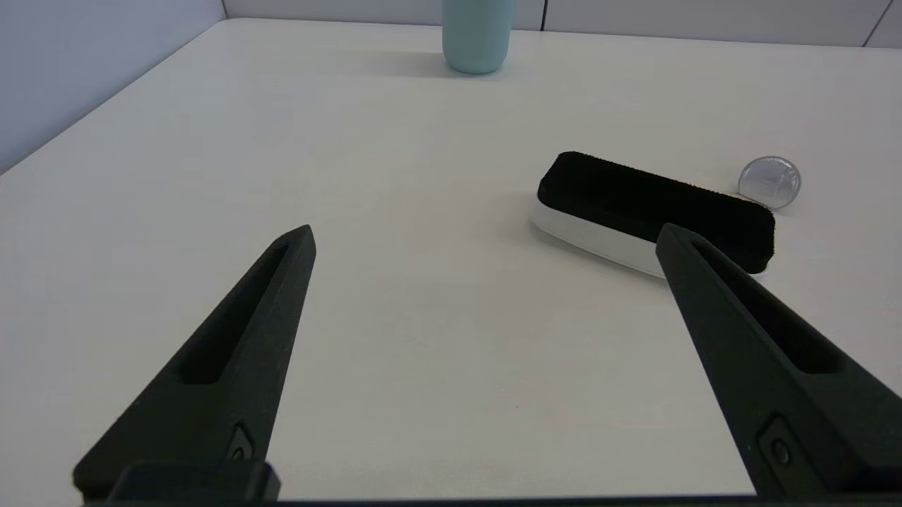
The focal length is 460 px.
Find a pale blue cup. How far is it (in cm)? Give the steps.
Location: (477, 20)
Edges: (442, 36), (509, 36)
Size in pixels = 509 − 442 = 67 px
Real size ≈ 6.7 cm
Depth = focal length × real size / size in pixels = 460 × 6.7 / 67 = 46.0 cm
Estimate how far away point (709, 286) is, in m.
0.096
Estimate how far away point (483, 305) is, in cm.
23.7
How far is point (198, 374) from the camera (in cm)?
7.7
